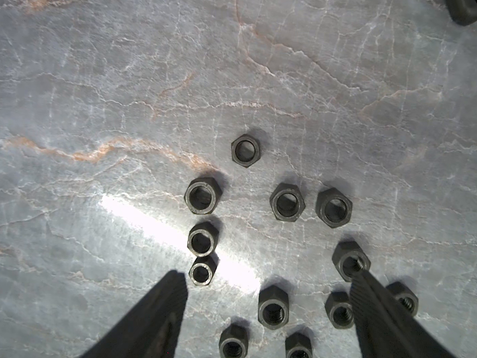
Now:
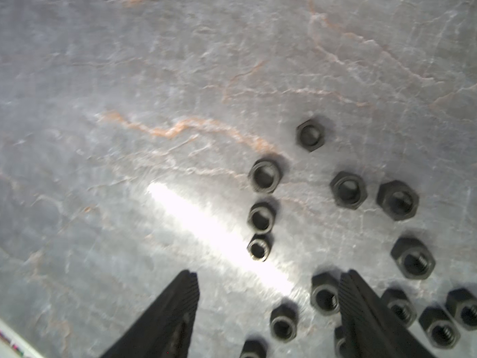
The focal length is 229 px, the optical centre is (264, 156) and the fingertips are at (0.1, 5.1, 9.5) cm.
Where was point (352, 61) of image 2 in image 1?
[283, 72]
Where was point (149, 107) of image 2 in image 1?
[66, 129]
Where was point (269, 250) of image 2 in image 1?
[213, 271]
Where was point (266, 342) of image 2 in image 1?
out of view
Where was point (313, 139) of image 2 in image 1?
[250, 153]
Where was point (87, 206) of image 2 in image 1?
out of view
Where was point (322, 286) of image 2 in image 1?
[268, 300]
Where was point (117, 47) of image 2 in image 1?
[19, 60]
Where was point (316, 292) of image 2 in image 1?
[263, 307]
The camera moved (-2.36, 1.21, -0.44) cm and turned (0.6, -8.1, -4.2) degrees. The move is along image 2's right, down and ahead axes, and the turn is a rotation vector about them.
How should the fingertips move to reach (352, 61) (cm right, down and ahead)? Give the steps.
Same point in image 1: (283, 72)
Lens distortion: small
Without the rotation = (283, 72) rotated by (-0.6, 8.1, 4.2) degrees = (322, 76)
Disparity in x = 322 - 352 = -30 px
Pixels from centre = 322 - 264 = 58 px
Depth = (focal length * move right - pixels from centre * move ahead) / disparity = (229 * (-2.36) - 58 * (-0.44)) / (-30) = (-540.44 - (-25.52)) / (-30) = -514.92 / (-30) = 17.2 cm
Right of the camera ≈ 6.6 cm
Down from the camera ≈ -6.6 cm
From the fingertips = (right, down, depth) - fingertips = (6.6, -6.6, 17.2) - (0.1, 5.1, 9.5) = (6.5, -11.7, 7.7) cm
Between the fingers? no
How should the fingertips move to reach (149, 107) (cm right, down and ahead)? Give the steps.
Same point in image 1: (66, 129)
Lens distortion: small
Without the rotation = (66, 129) rotated by (-0.6, 8.1, 4.2) degrees = (119, 122)
Disparity in x = 119 - 149 = -30 px
Pixels from centre = 119 - 264 = -145 px
Depth = (focal length * move right - pixels from centre * move ahead) / disparity = (229 * (-2.36) - (-145) * (-0.44)) / (-30) = (-540.44 - 63.8) / (-30) = -604.24 / (-30) = 20.1 cm
Right of the camera ≈ -10.1 cm
Down from the camera ≈ -4.0 cm
From the fingertips = (right, down, depth) - fingertips = (-10.1, -4.0, 20.1) - (0.1, 5.1, 9.5) = (-10.2, -9.1, 10.6) cm
Between the fingers? no
